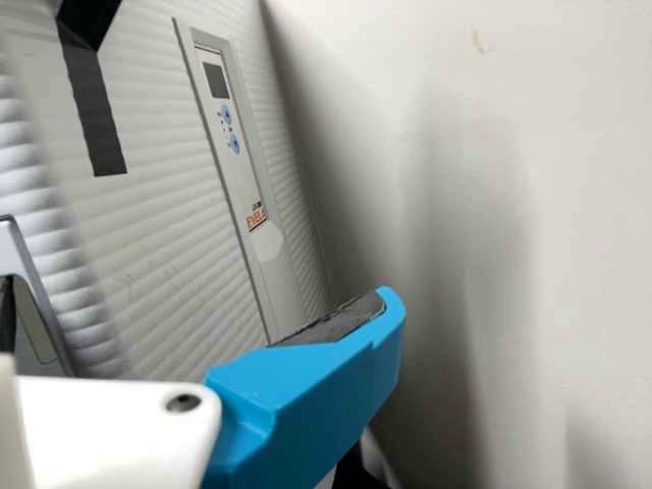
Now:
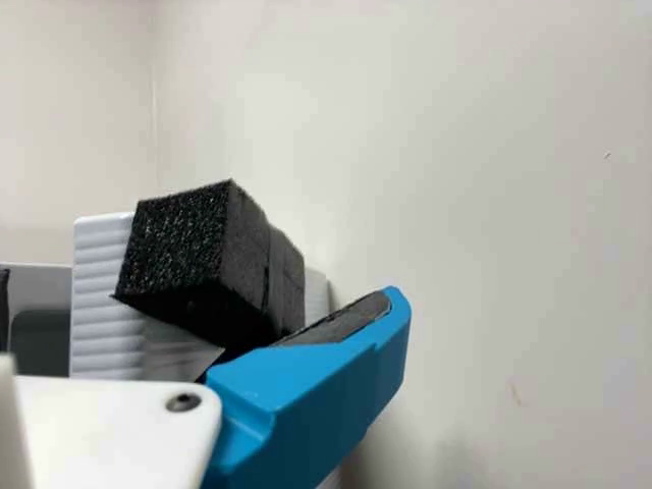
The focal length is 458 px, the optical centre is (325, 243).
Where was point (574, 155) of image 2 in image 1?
out of view
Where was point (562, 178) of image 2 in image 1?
out of view
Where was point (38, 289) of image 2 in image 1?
out of view
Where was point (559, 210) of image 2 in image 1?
out of view
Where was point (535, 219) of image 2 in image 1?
out of view
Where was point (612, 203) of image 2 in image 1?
out of view
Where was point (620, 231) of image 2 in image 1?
out of view
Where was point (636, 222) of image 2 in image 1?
out of view
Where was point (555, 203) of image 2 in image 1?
out of view
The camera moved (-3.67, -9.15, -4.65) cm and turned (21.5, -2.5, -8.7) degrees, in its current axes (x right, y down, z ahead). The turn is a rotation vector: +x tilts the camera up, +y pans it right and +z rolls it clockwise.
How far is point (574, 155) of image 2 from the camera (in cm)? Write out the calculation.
Match in image 1: out of view, so can't triangulate
Depth by eye ≈ 23.6 cm
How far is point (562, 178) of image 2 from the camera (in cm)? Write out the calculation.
Match in image 1: out of view, so can't triangulate
Depth by eye ≈ 24.0 cm
